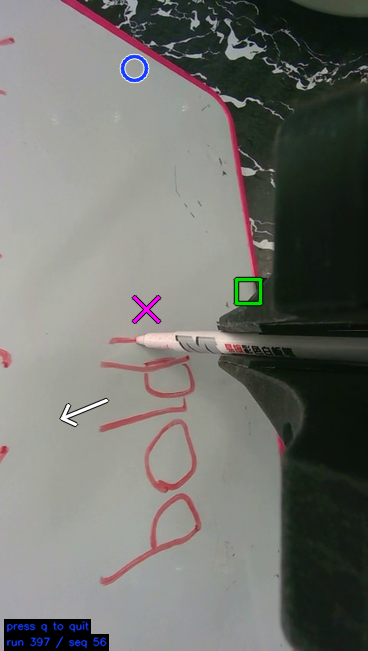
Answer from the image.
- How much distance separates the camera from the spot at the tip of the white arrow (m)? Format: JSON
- {"answer_m": 0.147}
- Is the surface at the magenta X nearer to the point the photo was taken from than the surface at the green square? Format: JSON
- {"answer": true}
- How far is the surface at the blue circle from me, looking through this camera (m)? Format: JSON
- {"answer_m": 0.215}
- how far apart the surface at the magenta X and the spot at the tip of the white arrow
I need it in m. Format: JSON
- {"answer_m": 0.073}
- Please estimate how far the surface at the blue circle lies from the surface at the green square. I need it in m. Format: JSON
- {"answer_m": 0.169}
